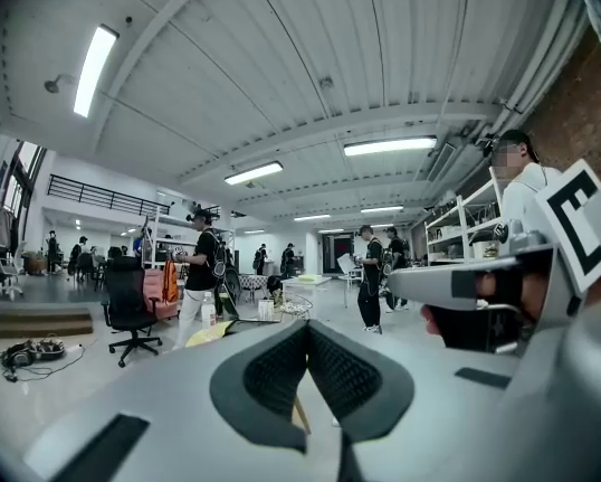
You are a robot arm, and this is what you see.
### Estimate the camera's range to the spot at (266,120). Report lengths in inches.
About 75.5 in

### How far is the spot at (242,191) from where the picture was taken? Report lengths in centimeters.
About 416.6 cm

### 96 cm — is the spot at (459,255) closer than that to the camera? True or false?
False

